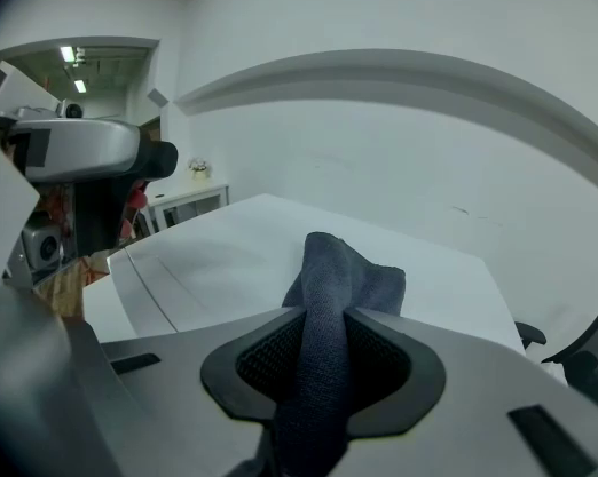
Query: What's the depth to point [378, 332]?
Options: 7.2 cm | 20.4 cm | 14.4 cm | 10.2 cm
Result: 7.2 cm
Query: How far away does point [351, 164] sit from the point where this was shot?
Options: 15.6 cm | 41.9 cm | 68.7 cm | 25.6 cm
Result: 68.7 cm
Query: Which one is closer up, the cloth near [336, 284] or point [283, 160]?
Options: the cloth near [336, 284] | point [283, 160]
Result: the cloth near [336, 284]
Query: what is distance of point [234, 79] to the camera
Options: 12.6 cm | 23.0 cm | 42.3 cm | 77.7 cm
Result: 77.7 cm
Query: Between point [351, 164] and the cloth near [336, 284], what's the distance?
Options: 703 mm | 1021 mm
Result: 703 mm
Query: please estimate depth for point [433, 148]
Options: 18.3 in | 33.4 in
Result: 18.3 in
